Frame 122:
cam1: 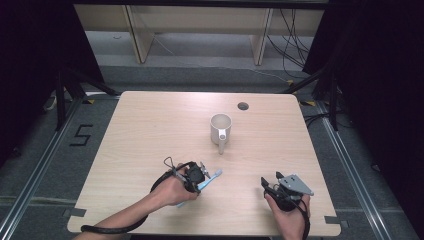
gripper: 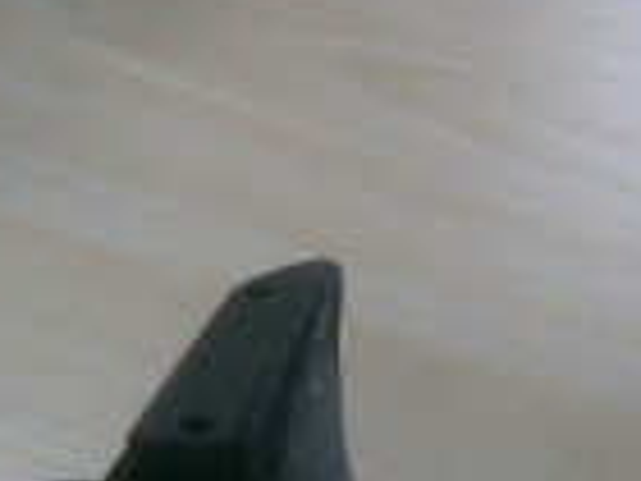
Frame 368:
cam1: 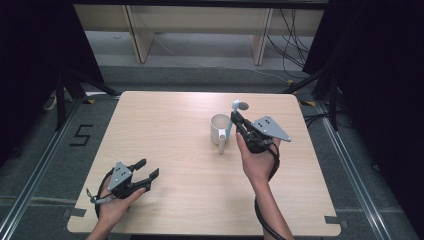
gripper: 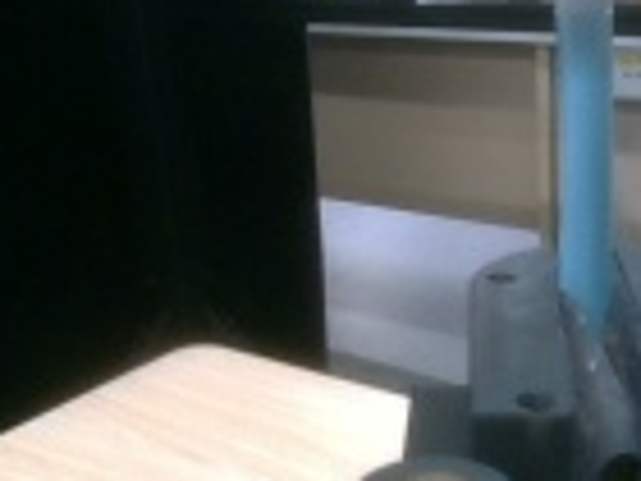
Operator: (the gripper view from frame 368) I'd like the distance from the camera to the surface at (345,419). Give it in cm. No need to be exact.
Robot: About 56cm.
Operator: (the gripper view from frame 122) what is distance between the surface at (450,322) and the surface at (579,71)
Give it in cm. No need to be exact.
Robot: That's roughly 8cm.
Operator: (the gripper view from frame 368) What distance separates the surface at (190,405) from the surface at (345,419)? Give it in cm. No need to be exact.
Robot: 10cm or so.
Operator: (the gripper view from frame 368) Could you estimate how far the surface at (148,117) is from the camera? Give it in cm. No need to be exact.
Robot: Around 140cm.
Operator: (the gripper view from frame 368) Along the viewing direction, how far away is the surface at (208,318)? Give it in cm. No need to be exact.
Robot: 152cm, roughly.
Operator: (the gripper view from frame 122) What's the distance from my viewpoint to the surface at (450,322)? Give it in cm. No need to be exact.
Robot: It's roughly 16cm from the lens.
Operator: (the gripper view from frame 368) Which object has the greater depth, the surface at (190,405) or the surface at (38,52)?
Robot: The surface at (38,52) lies farther out.
